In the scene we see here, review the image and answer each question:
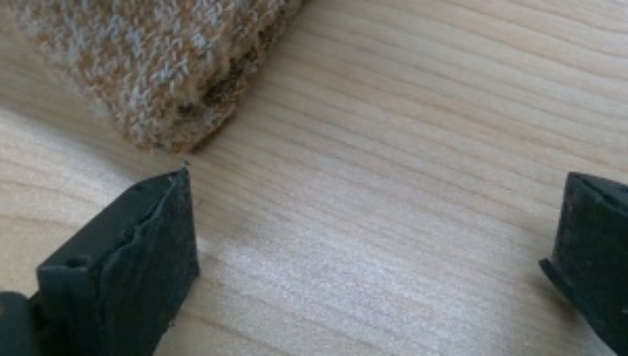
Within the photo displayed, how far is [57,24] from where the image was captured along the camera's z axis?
0.083m

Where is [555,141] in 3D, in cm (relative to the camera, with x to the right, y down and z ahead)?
(6.3, -0.9, 11.4)

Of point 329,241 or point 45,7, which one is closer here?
point 45,7

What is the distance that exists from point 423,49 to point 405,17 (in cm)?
1.4

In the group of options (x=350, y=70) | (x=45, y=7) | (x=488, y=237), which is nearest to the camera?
(x=45, y=7)

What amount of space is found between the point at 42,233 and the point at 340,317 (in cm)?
7.2

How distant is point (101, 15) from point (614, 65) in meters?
0.131

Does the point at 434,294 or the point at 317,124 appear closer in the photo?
the point at 434,294

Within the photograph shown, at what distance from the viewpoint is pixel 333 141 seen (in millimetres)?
117

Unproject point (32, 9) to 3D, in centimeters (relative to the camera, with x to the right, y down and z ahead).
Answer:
(-5.1, -3.0, 8.3)

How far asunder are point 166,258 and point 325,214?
0.041m

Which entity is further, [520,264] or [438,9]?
[438,9]

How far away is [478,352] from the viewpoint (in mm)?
92

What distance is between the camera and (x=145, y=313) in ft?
0.233

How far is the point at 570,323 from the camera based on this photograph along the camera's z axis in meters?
0.094

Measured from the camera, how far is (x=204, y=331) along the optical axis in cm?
9.7

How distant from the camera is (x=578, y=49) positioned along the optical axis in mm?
128

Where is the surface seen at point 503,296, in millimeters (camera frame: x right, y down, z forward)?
(41, 26, 97)

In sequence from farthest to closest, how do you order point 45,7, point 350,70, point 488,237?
point 350,70, point 488,237, point 45,7

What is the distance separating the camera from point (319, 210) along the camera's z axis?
4.26 inches

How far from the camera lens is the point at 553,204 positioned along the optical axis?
0.106 metres

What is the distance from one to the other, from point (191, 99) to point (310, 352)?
5.6 centimetres

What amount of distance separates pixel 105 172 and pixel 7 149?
0.028 metres
